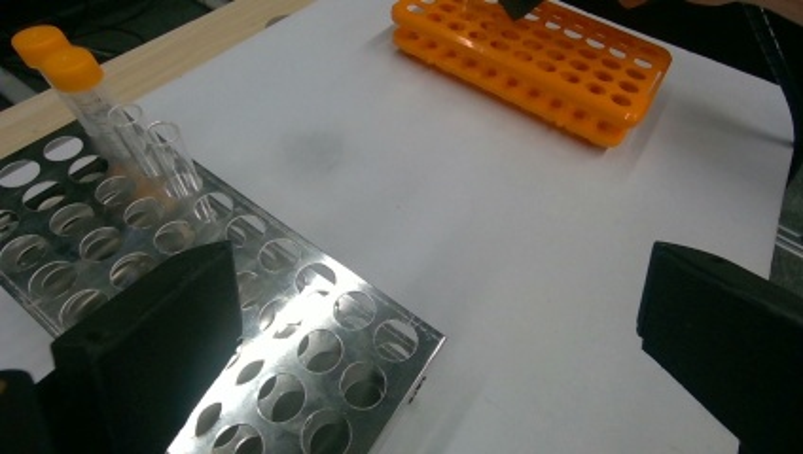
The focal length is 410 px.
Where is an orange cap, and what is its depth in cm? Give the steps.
Location: (71, 69)
Edges: (55, 87), (90, 53)
Apparent span = √((90 - 55)² + (87 - 53)²) = 49 px
Physical span ≈ 2.2 cm
Depth = focal length × physical span / apparent span = 410 × 2.2 / 49 = 18.4 cm
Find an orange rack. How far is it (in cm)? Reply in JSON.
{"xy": [555, 61], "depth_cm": 35.6}
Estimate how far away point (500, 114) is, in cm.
38.2
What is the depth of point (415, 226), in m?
0.305
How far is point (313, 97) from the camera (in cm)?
37.4
